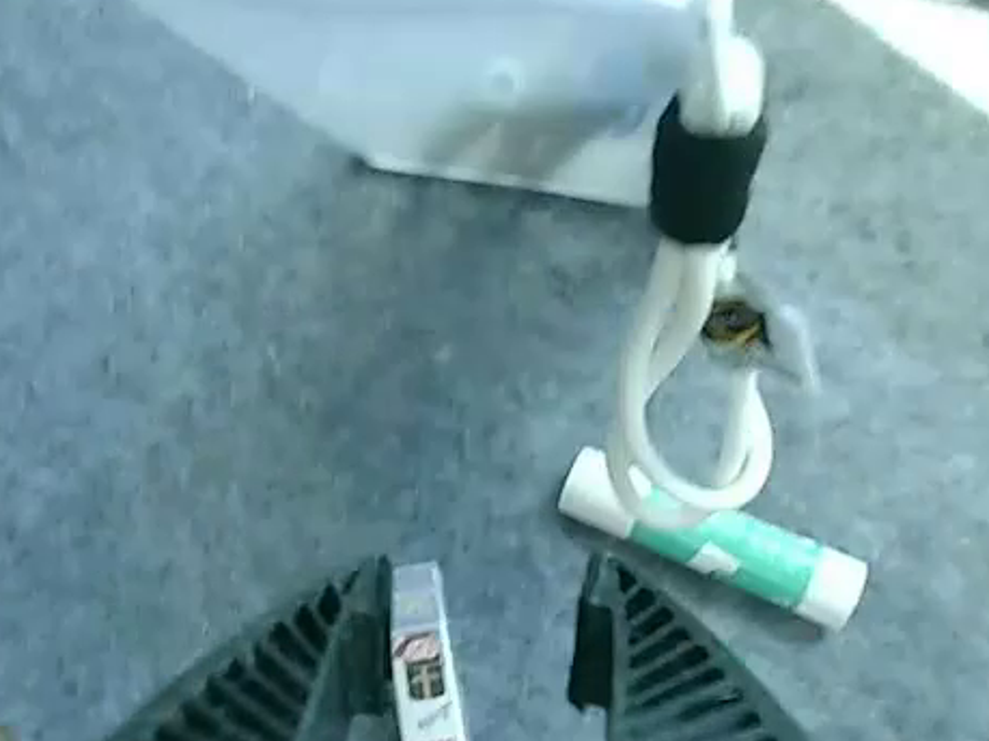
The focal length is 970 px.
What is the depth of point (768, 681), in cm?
26.2
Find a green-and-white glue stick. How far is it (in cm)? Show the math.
Pixel: (787, 569)
Opposite edges: (699, 570), (725, 511)
Span in pixels = sqrt((725 - 699)**2 + (570 - 511)**2) = 64 px
Real span ~ 1.8 cm
Distance = focal length * real span / span in pixels = 970 * 1.8 / 64 = 27.3 cm
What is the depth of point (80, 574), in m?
0.291
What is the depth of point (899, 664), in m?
0.261
